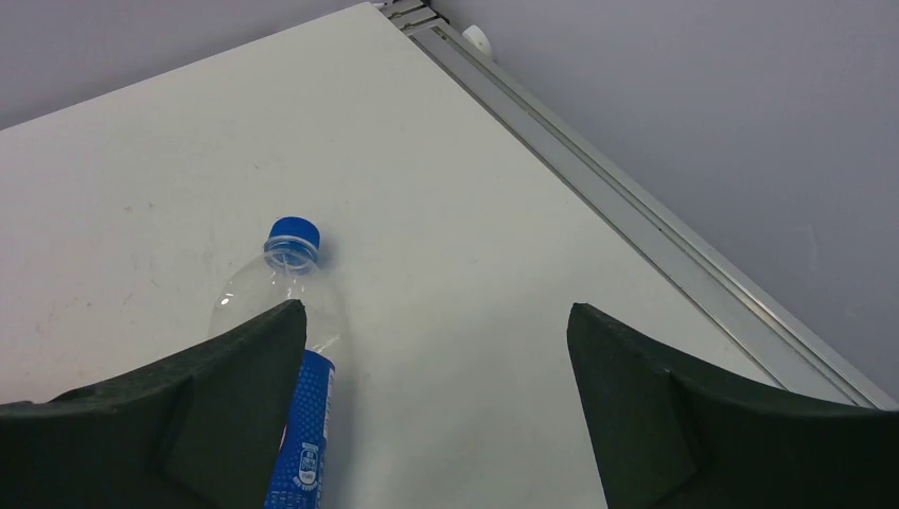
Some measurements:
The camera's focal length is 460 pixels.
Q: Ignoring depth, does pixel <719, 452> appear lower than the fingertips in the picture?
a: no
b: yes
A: b
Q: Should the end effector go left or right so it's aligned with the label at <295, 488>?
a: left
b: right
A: a
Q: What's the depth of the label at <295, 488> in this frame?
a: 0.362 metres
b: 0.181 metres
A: b
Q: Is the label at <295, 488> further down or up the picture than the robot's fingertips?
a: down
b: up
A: a
